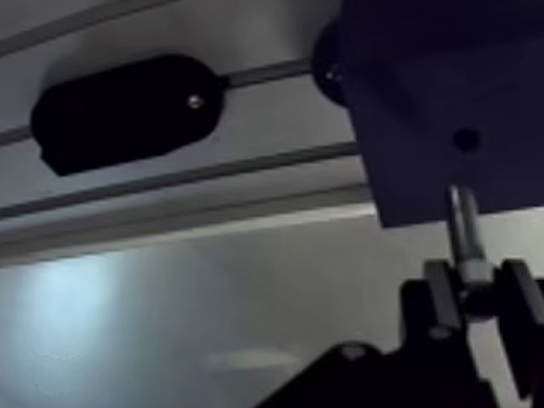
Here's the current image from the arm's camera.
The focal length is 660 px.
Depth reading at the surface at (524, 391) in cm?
About 14.5 cm from the camera.
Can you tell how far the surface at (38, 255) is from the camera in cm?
Estimated at 38.7 cm.
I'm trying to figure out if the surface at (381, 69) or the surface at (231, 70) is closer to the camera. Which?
The surface at (381, 69) sits closer.
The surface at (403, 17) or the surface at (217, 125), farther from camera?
The more distant is the surface at (217, 125).
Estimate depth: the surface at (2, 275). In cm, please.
It's roughly 40.3 cm from the lens.
